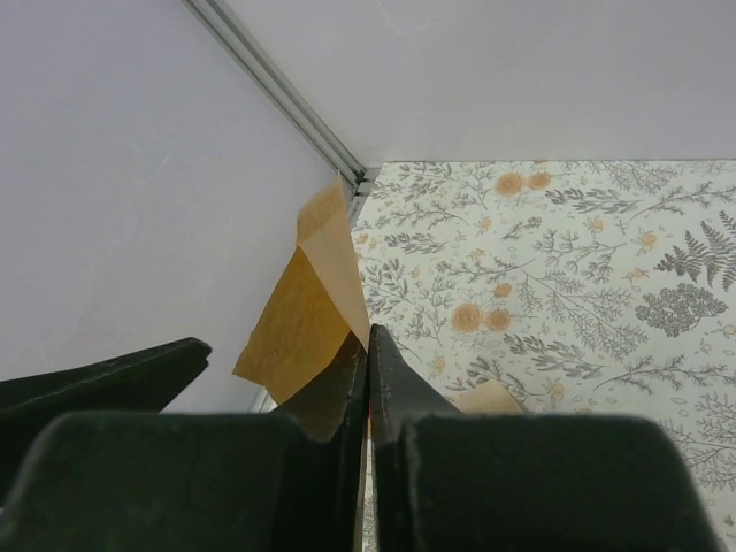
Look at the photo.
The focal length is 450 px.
- How far would I have to move to get from the surface at (232, 337) to the surface at (628, 83) in a straight line? No need to be exact.
- 60 centimeters
- How far would I have to move to get from the surface at (123, 369) to the surface at (281, 237) in a straight line? No need to be exact.
- 60 centimeters
- How far would I have to move to get from the surface at (715, 498) to the surface at (620, 380) in a straight line? No need to be exact.
- 12 centimeters
